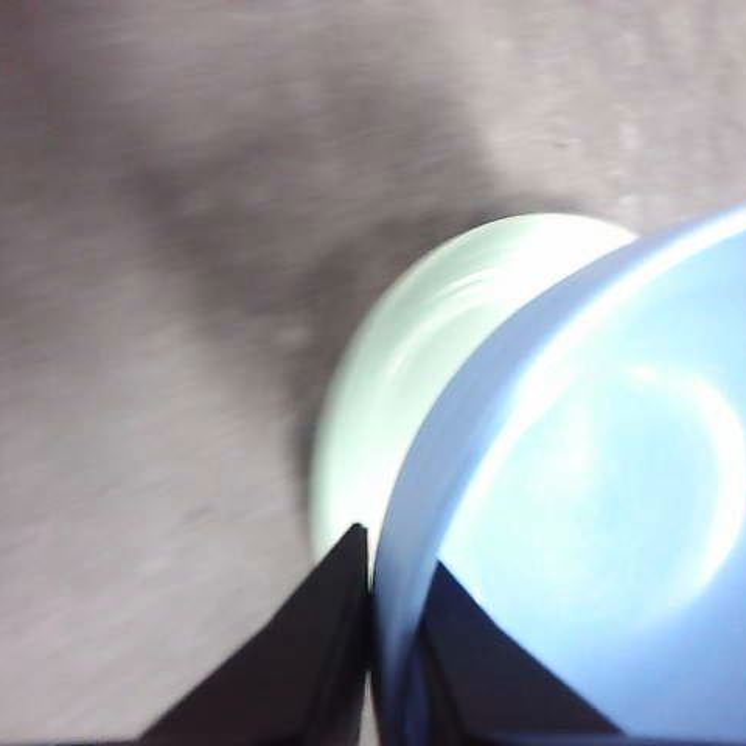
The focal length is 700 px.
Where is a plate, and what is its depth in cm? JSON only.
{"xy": [417, 358], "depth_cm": 27.0}
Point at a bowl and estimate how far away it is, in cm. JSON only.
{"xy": [650, 498], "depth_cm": 16.6}
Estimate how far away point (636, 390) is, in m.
0.159
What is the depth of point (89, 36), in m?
0.232
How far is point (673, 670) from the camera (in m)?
0.161
